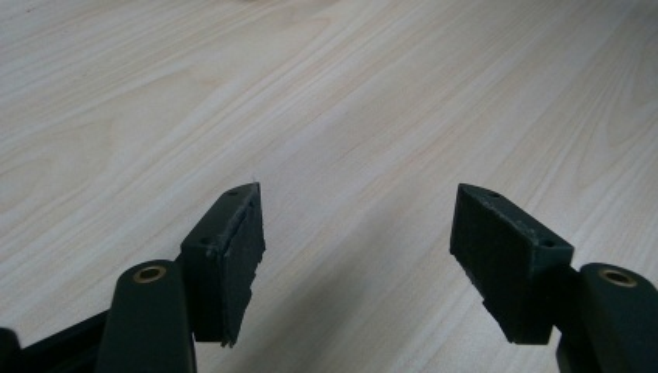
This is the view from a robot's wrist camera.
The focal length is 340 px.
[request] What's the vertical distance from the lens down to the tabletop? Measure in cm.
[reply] Approximately 14.1 centimetres
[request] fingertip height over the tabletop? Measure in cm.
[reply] Approximately 3.7 centimetres
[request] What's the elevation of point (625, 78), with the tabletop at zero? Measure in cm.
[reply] Approximately 0.0 centimetres
